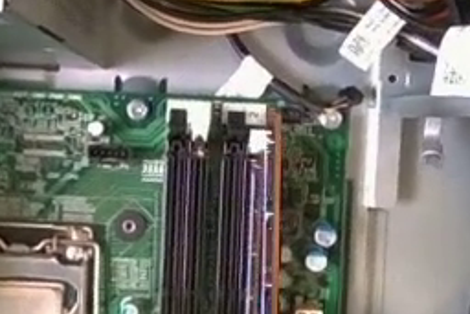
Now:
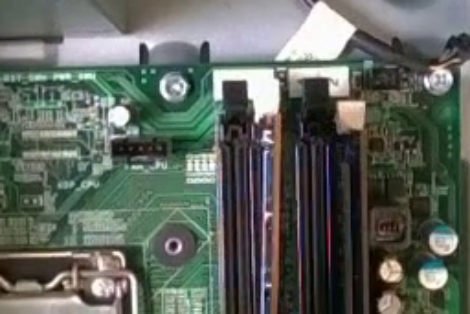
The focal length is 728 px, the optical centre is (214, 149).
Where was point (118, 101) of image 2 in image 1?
[96, 117]
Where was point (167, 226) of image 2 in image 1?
[125, 212]
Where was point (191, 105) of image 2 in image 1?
[149, 124]
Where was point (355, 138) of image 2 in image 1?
[260, 157]
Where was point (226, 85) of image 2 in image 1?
[173, 111]
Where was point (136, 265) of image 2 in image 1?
[100, 238]
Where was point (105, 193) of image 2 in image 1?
[82, 184]
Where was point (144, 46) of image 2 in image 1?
[118, 78]
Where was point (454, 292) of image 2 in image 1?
[335, 276]
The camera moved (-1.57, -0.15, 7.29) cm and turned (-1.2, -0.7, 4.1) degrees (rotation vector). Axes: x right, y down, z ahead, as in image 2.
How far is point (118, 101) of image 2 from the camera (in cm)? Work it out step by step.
Same point in image 1: (96, 117)
Lens distortion: small
With the camera's turn undone = (96, 117) rotated by (1.2, 0.7, -4.1) degrees = (102, 110)
Parallax in x = 102 − 118 = -16 px
Pixels from centre = 102 − 214 = -112 px
Depth = (focal length × move right − pixels from centre × move ahead) ÷ parallax = (728 × (-1.57) − (-112) × 7.29) ÷ (-16) = (-1142.96 − (-816.48)) ÷ (-16) = -326.48 ÷ (-16) = 20.4 cm
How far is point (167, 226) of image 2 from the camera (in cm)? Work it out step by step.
Same point in image 1: (125, 212)
Lens distortion: small
With the camera's turn undone = (125, 212) rotated by (1.2, 0.7, -4.1) degrees = (138, 202)
Parallax in x = 138 − 167 = -29 px
Pixels from centre = 138 − 214 = -76 px
Depth = (focal length × move right − pixels from centre × move ahead) ÷ parallax = (728 × (-1.57) − (-76) × 7.29) ÷ (-29) = (-1142.96 − (-554.04)) ÷ (-29) = -588.92 ÷ (-29) = 20.3 cm
